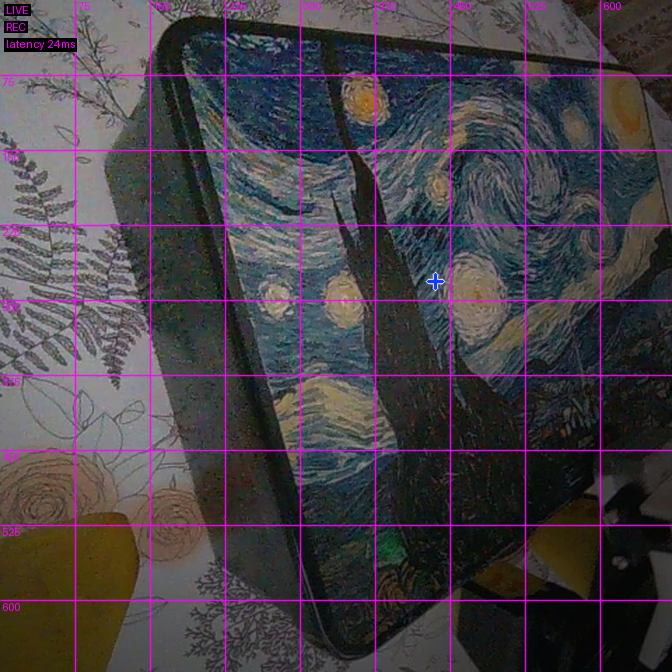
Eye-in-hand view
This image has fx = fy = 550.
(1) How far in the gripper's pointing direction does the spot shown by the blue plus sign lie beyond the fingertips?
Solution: 0.100 metres.
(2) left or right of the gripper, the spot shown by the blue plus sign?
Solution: Right.
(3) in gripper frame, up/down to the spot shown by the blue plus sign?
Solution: 0.010 metres up.
